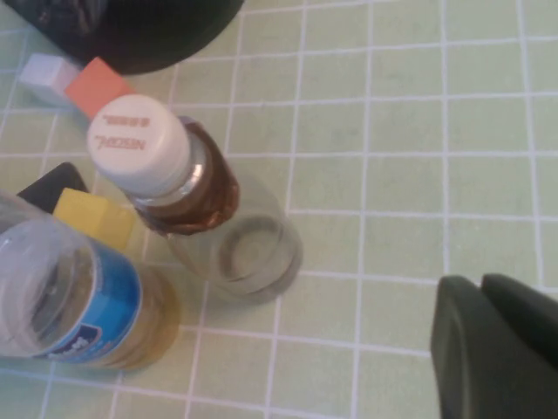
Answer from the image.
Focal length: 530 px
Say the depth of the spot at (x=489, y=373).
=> 7.3 cm, roughly.
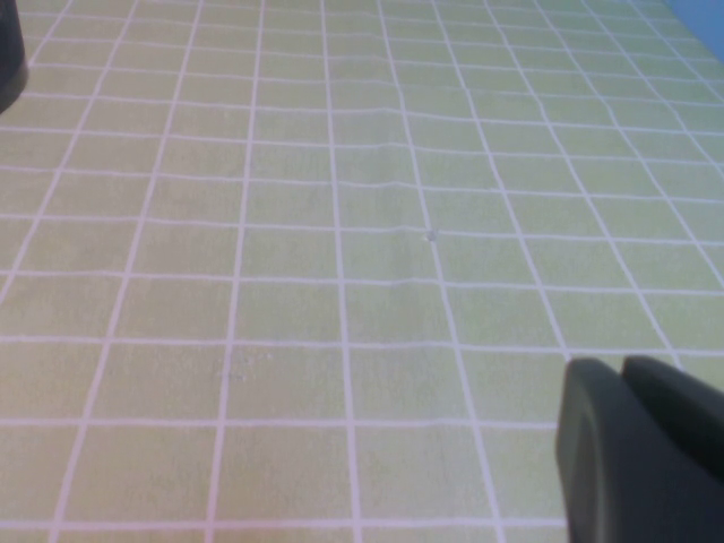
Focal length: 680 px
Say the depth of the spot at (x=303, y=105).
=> 47.7 cm, roughly.
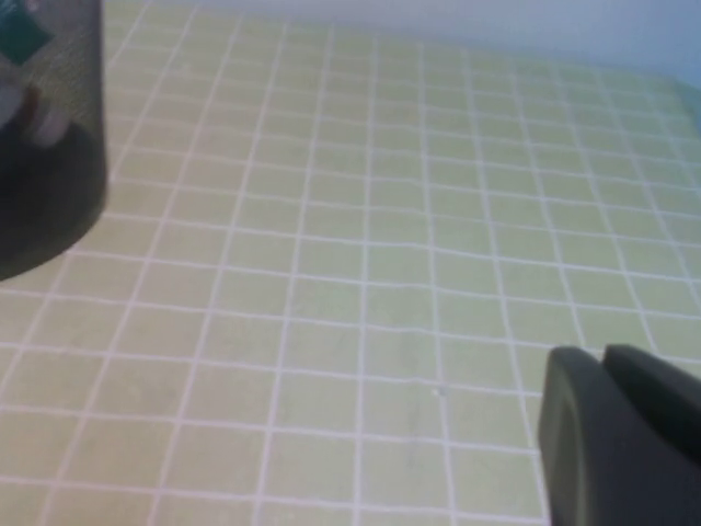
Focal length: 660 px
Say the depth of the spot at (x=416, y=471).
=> 37.7 cm, roughly.
